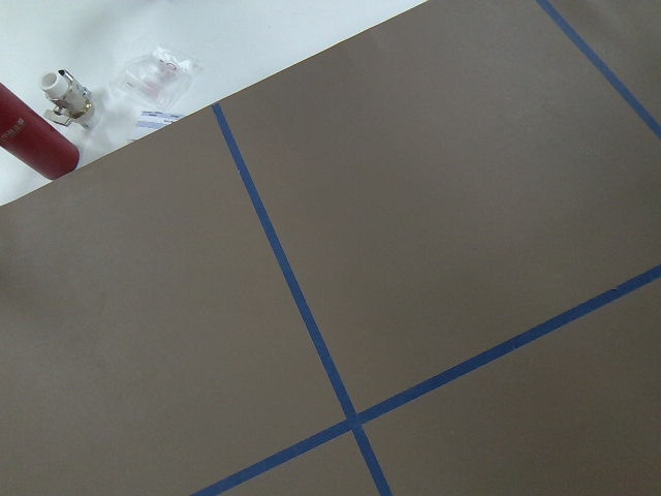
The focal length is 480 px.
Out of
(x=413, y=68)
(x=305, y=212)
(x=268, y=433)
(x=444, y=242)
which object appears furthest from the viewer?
(x=413, y=68)

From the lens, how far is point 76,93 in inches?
26.56

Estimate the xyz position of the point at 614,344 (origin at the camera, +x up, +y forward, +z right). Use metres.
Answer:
(-0.085, 0.431, 0.256)

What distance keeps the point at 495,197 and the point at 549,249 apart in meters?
0.074

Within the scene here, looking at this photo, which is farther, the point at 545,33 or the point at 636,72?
the point at 545,33

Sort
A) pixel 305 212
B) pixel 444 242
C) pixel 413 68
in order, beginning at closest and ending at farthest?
pixel 444 242
pixel 305 212
pixel 413 68

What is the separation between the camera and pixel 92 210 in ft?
1.861

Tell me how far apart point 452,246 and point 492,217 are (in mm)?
50

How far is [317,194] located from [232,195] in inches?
3.85

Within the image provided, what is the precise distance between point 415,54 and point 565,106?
0.179m

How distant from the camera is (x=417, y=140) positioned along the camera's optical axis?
0.530m

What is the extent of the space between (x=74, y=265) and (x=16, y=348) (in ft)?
0.354

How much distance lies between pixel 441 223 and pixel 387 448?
225 mm

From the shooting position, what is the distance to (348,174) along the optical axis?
1.740ft

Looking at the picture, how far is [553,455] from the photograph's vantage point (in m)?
0.411

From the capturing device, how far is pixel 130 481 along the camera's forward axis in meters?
0.458

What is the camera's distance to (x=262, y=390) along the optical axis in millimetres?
468

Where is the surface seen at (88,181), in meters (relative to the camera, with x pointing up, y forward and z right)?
(0.083, 0.582, -0.294)

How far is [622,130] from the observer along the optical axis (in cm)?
49.7

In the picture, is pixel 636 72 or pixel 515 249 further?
pixel 636 72

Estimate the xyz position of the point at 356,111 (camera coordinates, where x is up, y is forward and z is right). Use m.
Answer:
(0.161, 0.555, 0.030)

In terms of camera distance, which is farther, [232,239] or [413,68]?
[413,68]

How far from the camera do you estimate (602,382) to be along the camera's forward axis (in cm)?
42.3
